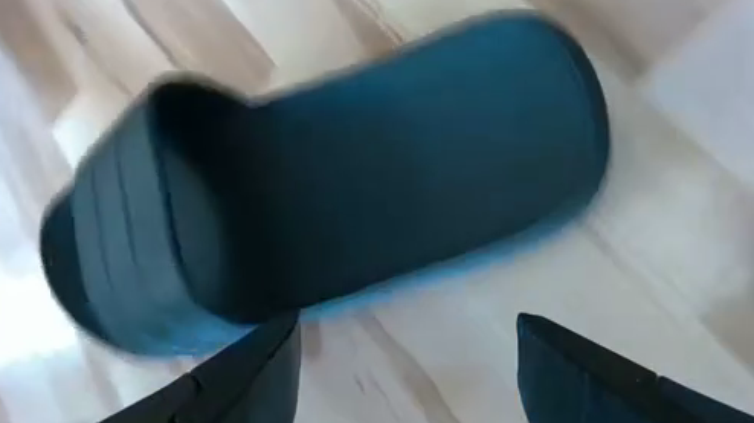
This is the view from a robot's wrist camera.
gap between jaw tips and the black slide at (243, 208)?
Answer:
4.2 inches
